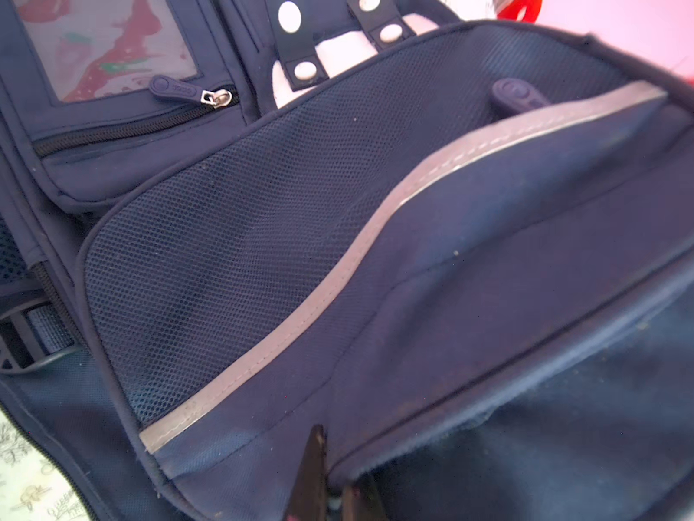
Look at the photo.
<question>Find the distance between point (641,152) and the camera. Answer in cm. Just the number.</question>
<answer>7</answer>
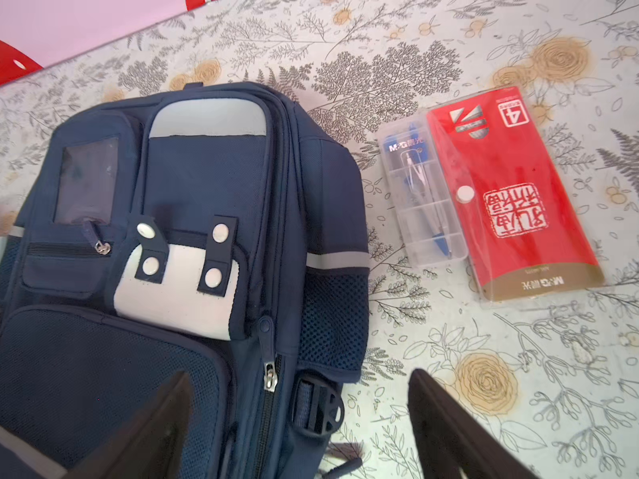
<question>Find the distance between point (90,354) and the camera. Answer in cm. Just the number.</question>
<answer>20</answer>
